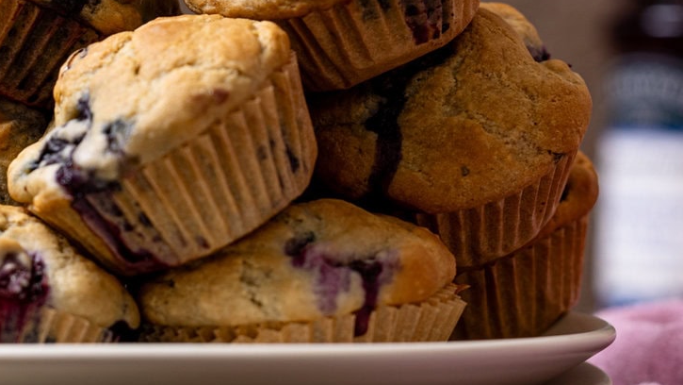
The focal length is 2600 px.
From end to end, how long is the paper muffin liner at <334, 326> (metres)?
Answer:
0.070 meters
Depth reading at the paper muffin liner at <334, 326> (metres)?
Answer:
0.571 meters
